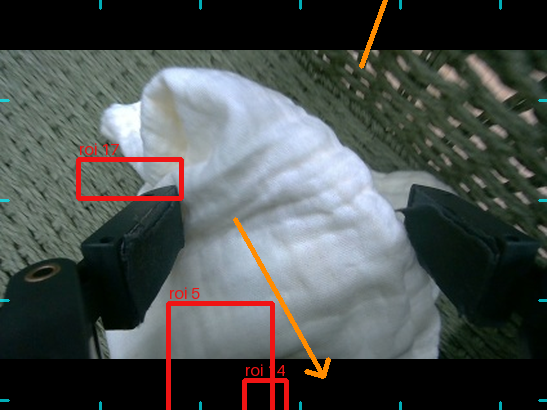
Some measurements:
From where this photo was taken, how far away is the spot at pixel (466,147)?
Approximately 10.6 centimeters
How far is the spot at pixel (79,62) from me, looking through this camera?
Approximately 16.4 centimeters
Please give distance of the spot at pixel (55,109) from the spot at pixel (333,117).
Approximately 15.8 centimeters
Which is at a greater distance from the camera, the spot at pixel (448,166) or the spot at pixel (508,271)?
The spot at pixel (448,166)
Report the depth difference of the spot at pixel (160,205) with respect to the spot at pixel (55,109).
Approximately -7.3 centimeters
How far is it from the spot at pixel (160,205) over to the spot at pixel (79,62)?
Approximately 14.0 centimeters
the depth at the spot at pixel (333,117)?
Approximately 15.4 centimeters
